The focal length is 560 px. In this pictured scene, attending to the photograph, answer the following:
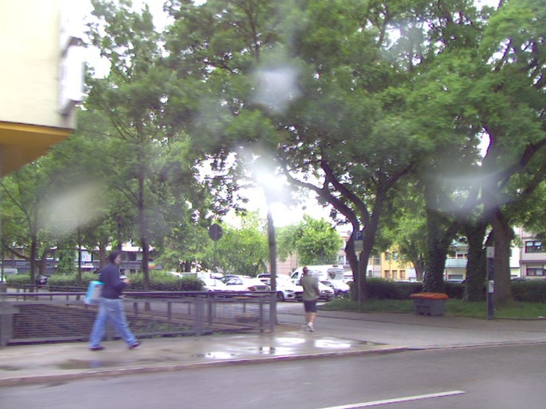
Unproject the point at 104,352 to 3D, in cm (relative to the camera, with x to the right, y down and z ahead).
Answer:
(-302, 255, 958)

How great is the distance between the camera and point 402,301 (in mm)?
25716

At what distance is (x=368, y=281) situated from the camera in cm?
2939

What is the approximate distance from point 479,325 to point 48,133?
1444 centimetres

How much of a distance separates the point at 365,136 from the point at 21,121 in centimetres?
854

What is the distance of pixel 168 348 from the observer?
9.93 m

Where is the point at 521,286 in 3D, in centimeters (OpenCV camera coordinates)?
(1151, 384, 2859)

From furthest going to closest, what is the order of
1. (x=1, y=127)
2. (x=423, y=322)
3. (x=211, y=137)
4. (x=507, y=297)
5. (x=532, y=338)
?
(x=507, y=297)
(x=423, y=322)
(x=532, y=338)
(x=211, y=137)
(x=1, y=127)

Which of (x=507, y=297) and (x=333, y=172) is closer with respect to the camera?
(x=507, y=297)

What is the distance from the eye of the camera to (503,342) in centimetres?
1332

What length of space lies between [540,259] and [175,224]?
46302mm

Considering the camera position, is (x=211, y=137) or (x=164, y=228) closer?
(x=211, y=137)

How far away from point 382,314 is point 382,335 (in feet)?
29.5

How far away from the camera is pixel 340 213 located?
30913mm

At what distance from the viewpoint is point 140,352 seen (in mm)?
9349

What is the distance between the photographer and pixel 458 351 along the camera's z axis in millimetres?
11514

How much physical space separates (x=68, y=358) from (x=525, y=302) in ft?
62.8

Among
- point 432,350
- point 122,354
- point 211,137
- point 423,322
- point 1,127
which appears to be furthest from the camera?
point 423,322

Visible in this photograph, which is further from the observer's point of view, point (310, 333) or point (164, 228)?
point (164, 228)

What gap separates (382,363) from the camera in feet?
31.7

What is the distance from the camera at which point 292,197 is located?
38886 millimetres

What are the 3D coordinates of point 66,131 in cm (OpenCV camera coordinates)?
(-362, -125, 952)

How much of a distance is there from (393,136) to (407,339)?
4.61 m
